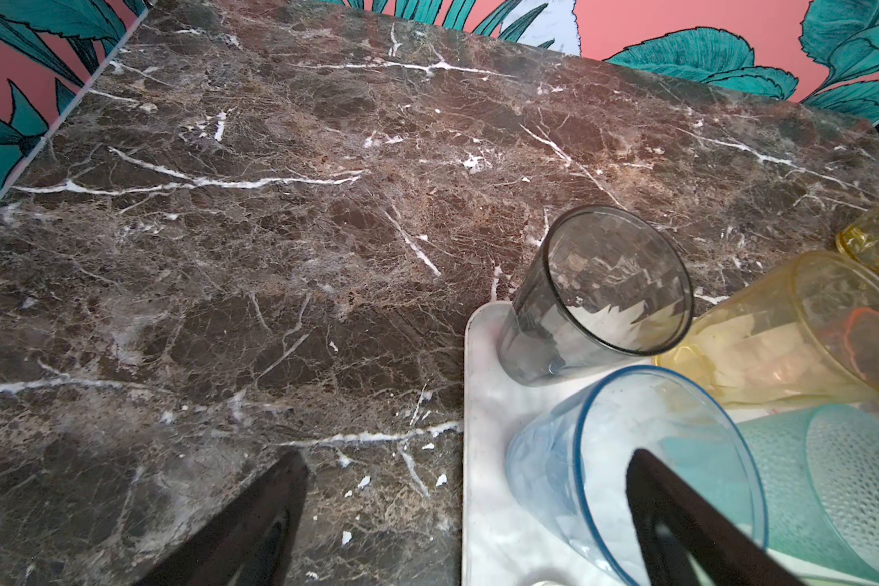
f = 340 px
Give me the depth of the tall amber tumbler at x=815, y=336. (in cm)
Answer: 18.3
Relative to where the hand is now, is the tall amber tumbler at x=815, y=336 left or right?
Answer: right
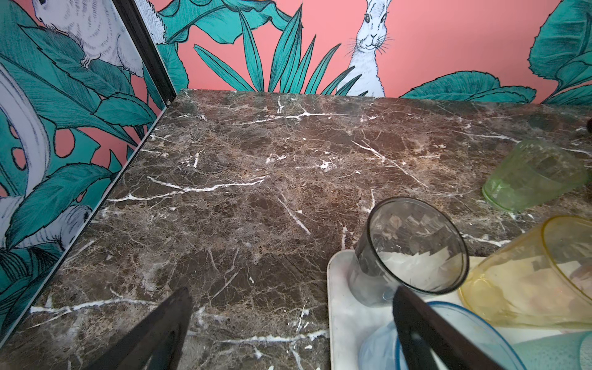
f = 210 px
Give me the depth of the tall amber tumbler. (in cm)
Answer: 19.3
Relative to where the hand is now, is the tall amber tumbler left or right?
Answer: right
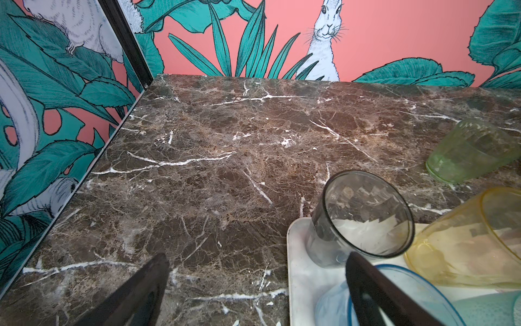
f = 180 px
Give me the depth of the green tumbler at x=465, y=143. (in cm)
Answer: 29.3
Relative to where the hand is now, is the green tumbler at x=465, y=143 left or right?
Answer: right
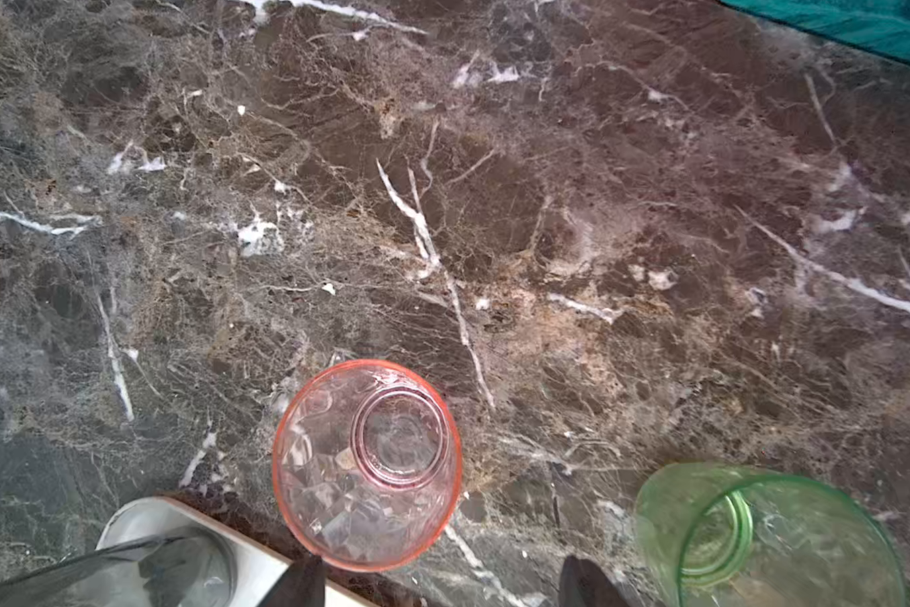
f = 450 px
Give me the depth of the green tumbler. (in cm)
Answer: 25.0
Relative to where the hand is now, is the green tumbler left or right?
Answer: right
